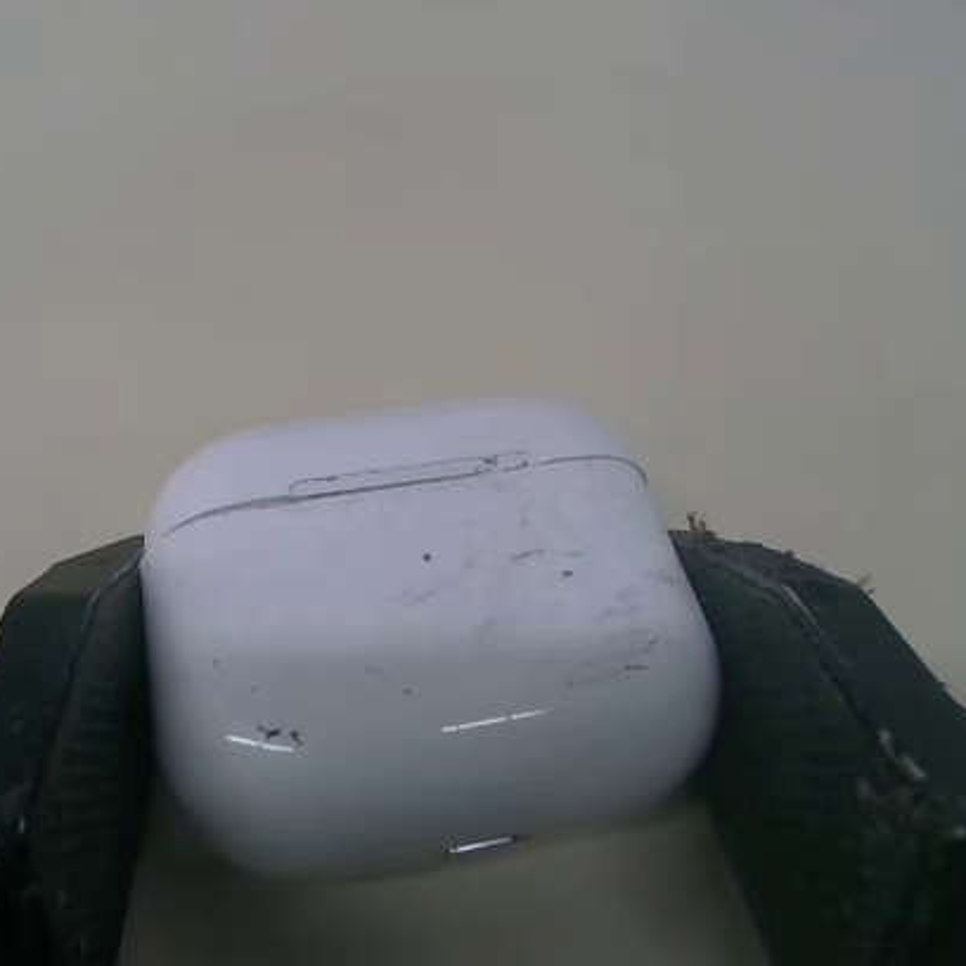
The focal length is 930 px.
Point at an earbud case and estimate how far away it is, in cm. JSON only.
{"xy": [429, 638], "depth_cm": 7.8}
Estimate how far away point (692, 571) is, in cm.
8.7
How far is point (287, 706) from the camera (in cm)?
7.6
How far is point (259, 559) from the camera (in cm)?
8.2
